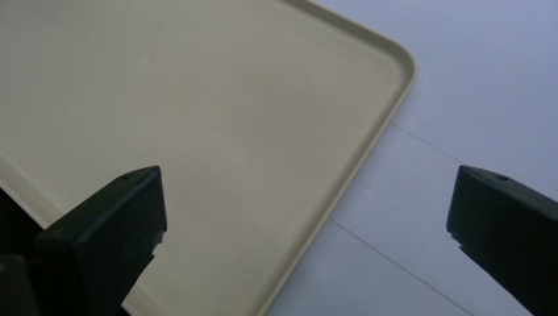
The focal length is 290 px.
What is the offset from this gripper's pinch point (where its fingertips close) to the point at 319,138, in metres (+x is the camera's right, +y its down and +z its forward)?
(0.022, -0.021, 0.104)

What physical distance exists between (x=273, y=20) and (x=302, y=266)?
216 mm

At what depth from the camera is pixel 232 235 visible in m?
0.184

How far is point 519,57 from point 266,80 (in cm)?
22.8

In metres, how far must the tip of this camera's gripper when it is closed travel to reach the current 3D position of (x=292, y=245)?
0.086

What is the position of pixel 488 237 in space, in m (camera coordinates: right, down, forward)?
(0.058, 0.022, 0.079)

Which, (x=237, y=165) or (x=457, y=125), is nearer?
(x=237, y=165)

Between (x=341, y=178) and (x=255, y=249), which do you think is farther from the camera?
(x=341, y=178)

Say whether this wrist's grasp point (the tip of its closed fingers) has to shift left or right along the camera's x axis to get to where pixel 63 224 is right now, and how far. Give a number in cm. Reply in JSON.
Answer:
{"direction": "left", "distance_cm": 5.2}

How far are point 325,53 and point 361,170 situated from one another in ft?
0.361

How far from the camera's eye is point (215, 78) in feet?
0.781

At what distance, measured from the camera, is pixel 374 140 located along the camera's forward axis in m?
0.211

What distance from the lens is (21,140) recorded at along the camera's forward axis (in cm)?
20.4

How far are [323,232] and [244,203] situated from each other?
56 millimetres

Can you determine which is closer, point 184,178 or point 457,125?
point 184,178

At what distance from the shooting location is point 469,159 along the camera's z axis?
0.707 feet

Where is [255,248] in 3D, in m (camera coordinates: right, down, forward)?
(-0.014, 0.057, 0.181)

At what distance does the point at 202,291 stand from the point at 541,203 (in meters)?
0.163

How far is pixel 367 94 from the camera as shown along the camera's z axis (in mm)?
233

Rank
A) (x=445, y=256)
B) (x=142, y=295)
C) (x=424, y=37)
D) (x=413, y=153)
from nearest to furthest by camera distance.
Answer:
(x=142, y=295) < (x=445, y=256) < (x=413, y=153) < (x=424, y=37)

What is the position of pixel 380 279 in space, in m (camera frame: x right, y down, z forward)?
(0.064, 0.076, 0.178)

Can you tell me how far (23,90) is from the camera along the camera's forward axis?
223mm

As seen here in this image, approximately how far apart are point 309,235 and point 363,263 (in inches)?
1.54

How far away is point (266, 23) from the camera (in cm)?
26.5

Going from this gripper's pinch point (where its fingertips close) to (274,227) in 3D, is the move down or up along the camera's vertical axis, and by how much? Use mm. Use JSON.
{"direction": "down", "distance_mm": 39}

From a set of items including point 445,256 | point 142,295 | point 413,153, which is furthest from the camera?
point 413,153

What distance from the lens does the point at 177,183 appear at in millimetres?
197
